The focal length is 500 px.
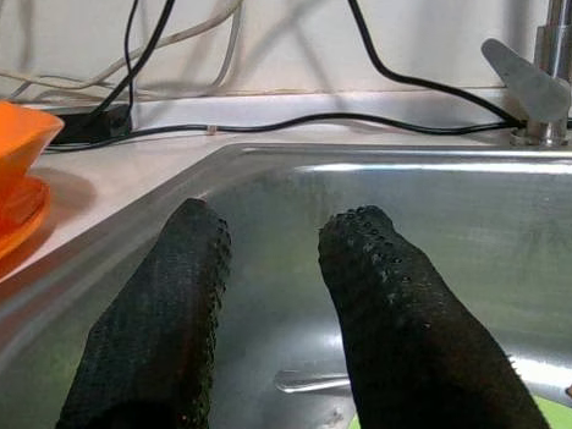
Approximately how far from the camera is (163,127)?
1.712 ft

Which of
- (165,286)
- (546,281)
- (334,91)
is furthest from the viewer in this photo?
(334,91)

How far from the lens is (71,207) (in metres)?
0.336

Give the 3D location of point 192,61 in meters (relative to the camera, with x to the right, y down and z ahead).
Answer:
(-0.103, -0.167, 0.521)

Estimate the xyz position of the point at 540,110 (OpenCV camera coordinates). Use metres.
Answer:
(0.179, -0.074, 0.357)

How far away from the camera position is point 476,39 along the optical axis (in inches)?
17.30

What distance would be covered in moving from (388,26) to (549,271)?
0.250 meters

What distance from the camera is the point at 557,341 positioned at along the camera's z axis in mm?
394

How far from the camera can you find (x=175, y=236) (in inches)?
3.49

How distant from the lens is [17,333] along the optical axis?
196mm

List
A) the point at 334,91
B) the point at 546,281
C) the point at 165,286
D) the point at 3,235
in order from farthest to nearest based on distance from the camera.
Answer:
the point at 334,91 → the point at 546,281 → the point at 3,235 → the point at 165,286

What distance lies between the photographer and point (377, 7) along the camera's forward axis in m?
0.450

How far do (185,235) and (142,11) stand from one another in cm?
49.7

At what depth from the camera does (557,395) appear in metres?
0.387

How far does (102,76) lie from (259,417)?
1.270 feet

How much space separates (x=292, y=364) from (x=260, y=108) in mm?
257

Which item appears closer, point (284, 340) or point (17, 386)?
point (17, 386)

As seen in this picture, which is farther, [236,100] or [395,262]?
[236,100]

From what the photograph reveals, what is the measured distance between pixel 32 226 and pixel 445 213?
29.3 cm

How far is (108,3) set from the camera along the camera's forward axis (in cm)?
52.0

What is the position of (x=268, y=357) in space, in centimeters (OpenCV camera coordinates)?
(-1.6, 11.6, 40.5)

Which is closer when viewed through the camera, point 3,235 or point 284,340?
point 3,235

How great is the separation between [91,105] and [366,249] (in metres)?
0.528
